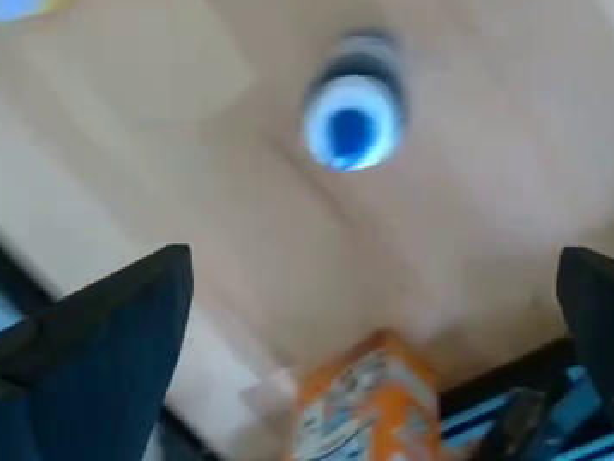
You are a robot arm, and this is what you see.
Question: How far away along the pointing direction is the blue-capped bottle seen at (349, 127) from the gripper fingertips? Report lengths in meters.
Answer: Roughly 0.067 m ahead of the tips.

